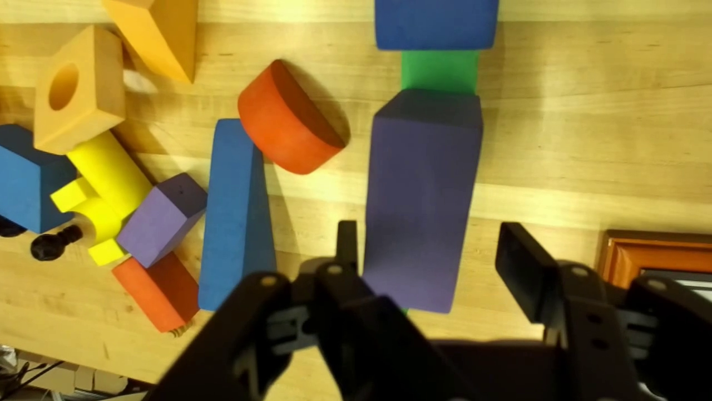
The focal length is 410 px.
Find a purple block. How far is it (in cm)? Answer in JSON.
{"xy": [422, 192], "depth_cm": 14.0}
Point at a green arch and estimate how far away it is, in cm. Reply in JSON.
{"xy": [439, 70], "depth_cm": 19.6}
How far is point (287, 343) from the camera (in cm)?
11.4
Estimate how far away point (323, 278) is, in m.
0.118
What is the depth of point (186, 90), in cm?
32.2
